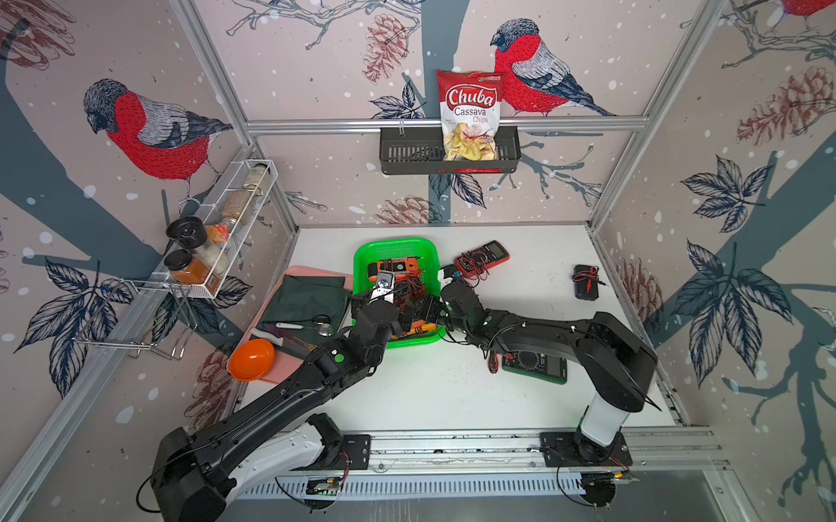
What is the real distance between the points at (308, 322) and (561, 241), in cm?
92.7
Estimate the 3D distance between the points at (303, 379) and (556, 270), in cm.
88.0
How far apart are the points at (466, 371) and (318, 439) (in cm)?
40.8
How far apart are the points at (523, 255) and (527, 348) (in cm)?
58.8
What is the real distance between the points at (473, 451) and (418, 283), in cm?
46.4
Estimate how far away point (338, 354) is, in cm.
54.1
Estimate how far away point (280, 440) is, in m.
0.572
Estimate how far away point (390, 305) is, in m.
0.587
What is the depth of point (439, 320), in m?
0.763
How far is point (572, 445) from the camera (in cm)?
73.6
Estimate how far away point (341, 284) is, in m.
1.052
